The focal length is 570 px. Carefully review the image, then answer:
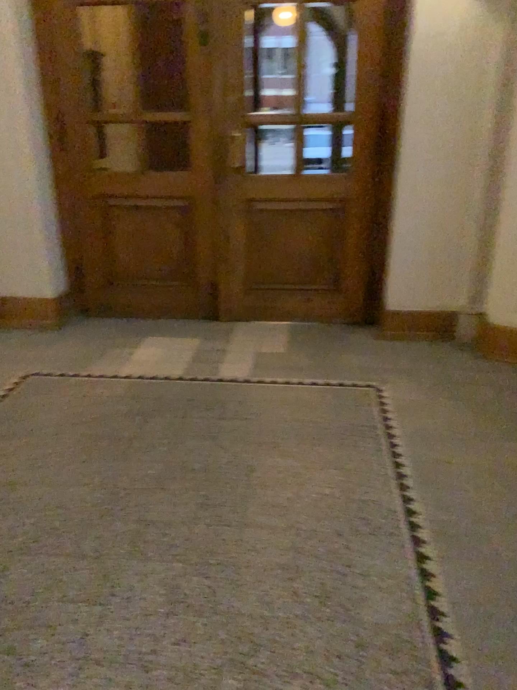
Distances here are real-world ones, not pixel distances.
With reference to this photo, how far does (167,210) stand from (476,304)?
87.3 inches

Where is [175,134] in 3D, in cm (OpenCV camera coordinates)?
(-56, -138, 390)

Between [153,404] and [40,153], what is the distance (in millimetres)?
2068

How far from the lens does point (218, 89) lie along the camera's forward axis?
3.74 meters

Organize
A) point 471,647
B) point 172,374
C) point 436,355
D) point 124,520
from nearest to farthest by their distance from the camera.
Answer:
point 471,647, point 124,520, point 172,374, point 436,355

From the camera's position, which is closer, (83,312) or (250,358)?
(250,358)

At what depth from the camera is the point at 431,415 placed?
2953 millimetres

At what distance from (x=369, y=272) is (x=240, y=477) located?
2173mm

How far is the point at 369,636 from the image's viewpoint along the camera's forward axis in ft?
5.63

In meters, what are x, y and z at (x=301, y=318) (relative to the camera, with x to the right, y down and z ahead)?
(0.33, -0.14, 4.25)

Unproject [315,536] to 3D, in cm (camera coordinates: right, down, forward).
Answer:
(21, 74, 212)

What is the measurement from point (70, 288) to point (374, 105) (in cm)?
248

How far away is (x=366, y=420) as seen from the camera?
2.90 meters

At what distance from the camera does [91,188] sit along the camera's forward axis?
4.02 metres

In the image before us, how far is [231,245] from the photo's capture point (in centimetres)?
411

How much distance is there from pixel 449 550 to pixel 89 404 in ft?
6.37

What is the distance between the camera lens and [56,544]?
6.80ft

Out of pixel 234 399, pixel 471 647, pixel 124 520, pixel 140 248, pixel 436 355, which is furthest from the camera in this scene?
pixel 140 248

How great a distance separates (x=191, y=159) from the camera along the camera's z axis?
154 inches

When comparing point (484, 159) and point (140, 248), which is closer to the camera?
point (484, 159)

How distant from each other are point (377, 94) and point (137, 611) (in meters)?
3.29

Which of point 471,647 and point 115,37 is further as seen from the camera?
point 115,37

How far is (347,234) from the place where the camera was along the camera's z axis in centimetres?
398
